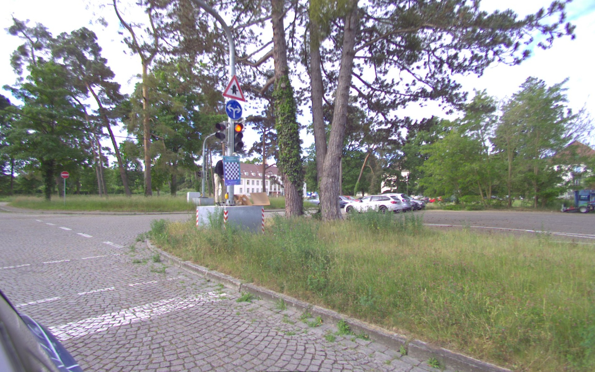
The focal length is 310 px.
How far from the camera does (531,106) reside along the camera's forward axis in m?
25.8

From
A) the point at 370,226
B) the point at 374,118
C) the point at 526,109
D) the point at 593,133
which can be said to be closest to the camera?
the point at 370,226

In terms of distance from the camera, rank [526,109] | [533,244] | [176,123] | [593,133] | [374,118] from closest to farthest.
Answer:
[533,244] < [374,118] < [593,133] < [526,109] < [176,123]

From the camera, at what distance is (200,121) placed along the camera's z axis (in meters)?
38.6

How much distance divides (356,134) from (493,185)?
16.9 metres

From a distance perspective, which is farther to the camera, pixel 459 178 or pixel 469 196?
pixel 459 178

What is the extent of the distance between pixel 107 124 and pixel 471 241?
3548 centimetres

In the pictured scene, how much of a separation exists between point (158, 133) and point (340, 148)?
2837 centimetres

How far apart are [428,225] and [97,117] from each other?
37.0 meters

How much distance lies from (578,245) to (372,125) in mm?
9272

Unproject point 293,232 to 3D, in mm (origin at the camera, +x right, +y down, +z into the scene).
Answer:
(11, 1193, 7941)

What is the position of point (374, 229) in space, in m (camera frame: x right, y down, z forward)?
(2.27, 1.21, 8.56)

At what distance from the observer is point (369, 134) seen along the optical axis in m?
15.7

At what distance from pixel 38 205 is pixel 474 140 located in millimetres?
39513

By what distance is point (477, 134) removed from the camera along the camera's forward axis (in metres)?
26.2

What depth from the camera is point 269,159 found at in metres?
39.2

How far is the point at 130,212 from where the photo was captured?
2556 centimetres

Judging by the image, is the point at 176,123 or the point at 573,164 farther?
the point at 176,123

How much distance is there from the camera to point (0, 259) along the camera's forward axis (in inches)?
273

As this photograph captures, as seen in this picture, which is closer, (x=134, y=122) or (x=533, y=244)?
(x=533, y=244)

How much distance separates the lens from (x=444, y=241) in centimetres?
725

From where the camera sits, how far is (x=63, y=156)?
28.4 m

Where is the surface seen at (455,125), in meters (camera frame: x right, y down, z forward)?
(14.80, -5.28, 28.16)
